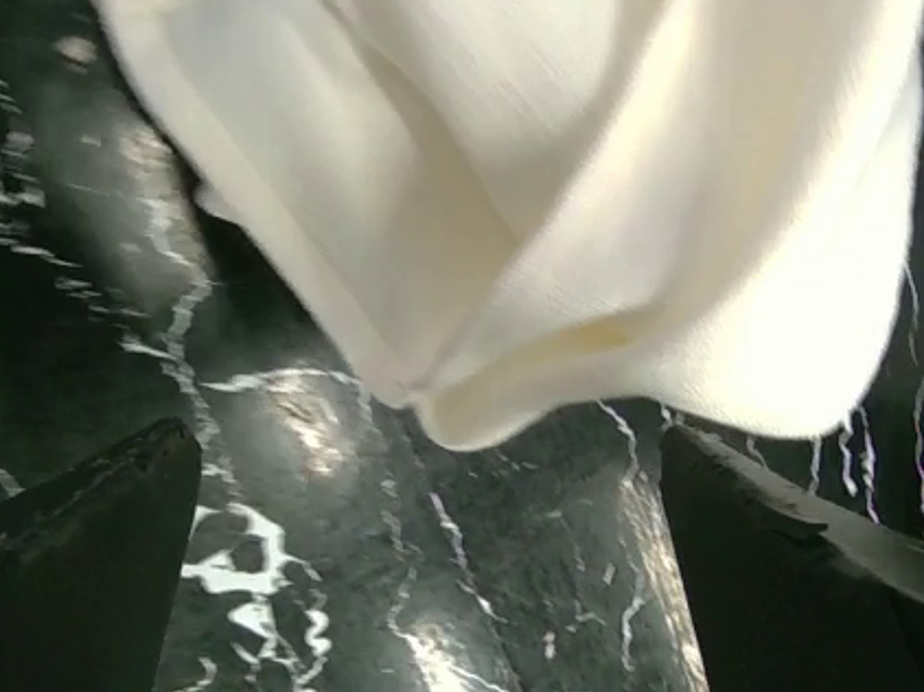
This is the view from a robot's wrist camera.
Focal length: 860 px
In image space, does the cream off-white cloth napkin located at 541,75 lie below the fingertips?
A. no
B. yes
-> A
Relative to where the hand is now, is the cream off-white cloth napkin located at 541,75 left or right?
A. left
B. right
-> B
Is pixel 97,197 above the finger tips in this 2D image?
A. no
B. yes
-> B
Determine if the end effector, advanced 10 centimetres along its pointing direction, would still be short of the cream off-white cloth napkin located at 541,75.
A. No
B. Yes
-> A
